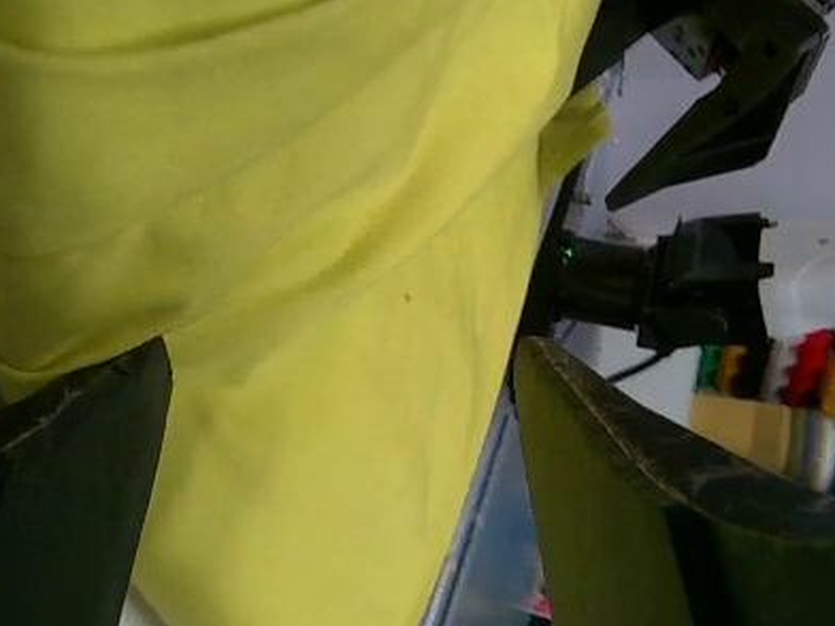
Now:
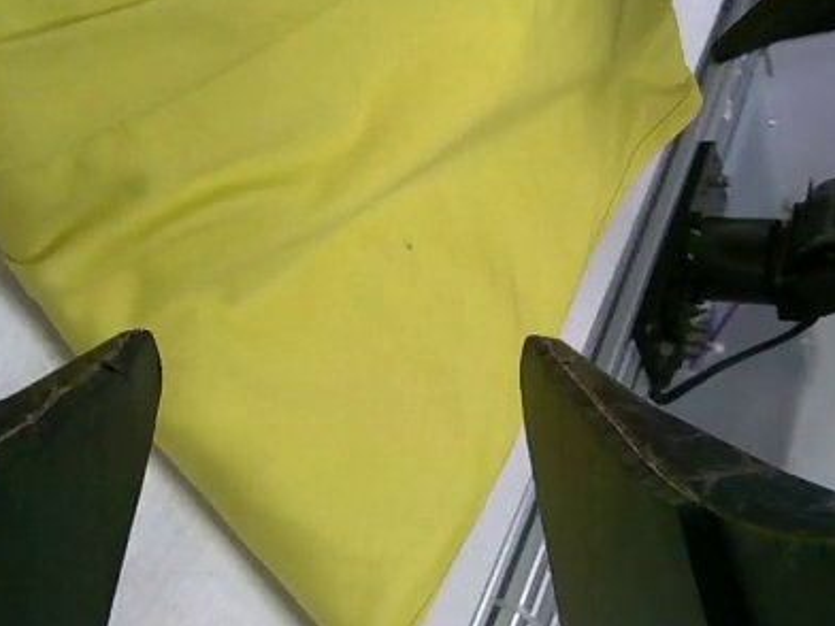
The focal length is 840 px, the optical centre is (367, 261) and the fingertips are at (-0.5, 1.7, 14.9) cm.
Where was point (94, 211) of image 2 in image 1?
[151, 307]
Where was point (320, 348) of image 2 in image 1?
[319, 428]
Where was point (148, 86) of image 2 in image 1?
[261, 128]
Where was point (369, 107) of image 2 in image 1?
[420, 148]
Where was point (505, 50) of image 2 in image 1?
[537, 82]
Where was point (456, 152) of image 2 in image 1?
[481, 192]
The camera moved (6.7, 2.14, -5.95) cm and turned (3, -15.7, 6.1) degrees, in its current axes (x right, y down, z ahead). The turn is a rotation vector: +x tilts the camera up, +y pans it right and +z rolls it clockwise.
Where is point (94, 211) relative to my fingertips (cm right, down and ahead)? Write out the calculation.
Same point in image 1: (151, 307)
Lens distortion: small
With the camera's turn undone = (151, 307) rotated by (-3, 15.7, -6.1) degrees = (393, 359)
Shift in x = 393 - 94 = 299 px
Pixels from centre = 393 - 367 = 26 px
Depth = (focal length * move right - pixels from centre * move ahead) / shift = (840 * 6.7 - 26 * (-5.95)) / 299 = (5628 - (-154.7)) / 299 = 5782.7 / 299 = 19.3 cm
Right of the camera = (x - centre x) * depth / focal length = (94 - 367) * 19.3 / 840 = -6.3 cm
Down from the camera = (y - centre y) * depth / focal length = (211 - 261) * 19.3 / 840 = -1.1 cm
Offset = (right, down, depth) - fingertips = (-6.3, -1.1, 19.3) - (-0.5, 1.7, 14.9) = (-5.8, -2.8, 4.4) cm
Between the fingers? no
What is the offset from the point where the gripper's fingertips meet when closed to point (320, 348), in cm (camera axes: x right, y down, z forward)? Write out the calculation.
Same point in image 1: (319, 428)
Lens distortion: small
With the camera's turn undone = (319, 428) rotated by (-3, 15.7, -6.1) degrees = (574, 471)
Shift in x = 574 - 320 = 254 px
Pixels from centre = 574 - 367 = 207 px
Depth = (focal length * move right - pixels from centre * move ahead) / shift = (840 * 6.7 - 207 * (-5.95)) / 254 = (5628 - (-1231.65)) / 254 = 6859.65 / 254 = 27.0 cm
Right of the camera = (x - centre x) * depth / focal length = (320 - 367) * 27.0 / 840 = -1.5 cm
Down from the camera = (y - centre y) * depth / focal length = (348 - 261) * 27.0 / 840 = 2.8 cm
Offset = (right, down, depth) - fingertips = (-1.5, 2.8, 27.0) - (-0.5, 1.7, 14.9) = (-1.0, 1.1, 12.1) cm
Between the fingers? no
